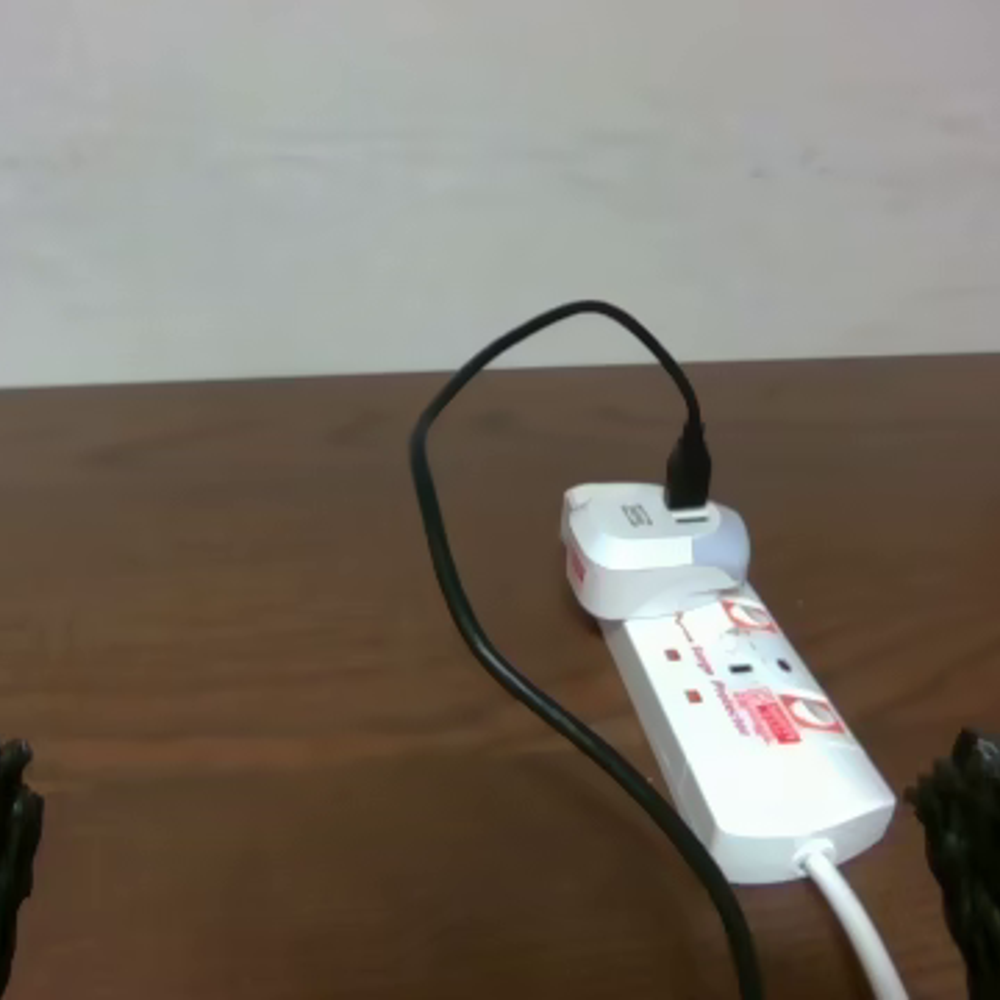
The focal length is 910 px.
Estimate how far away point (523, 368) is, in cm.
62.4
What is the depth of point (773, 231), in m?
0.608
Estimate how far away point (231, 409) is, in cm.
56.6
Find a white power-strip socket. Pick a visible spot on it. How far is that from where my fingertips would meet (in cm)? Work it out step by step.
Where the fingertips would meet: at (461, 826), depth ≈ 9.5 cm
White power-strip socket: at (779, 787), depth ≈ 27.6 cm
Ahead = object depth - fingertip depth = 27.6 - 9.5 = 18.1 cm
Right of the fingertips ≈ 9.7 cm
Down from the fingertips ≈ 5.5 cm
Straight-line distance = sqrt(ahead^2 + right^2 + down^2) = sqrt(18.1^2 + 9.7^2 + 5.5^2) = 21.3 cm
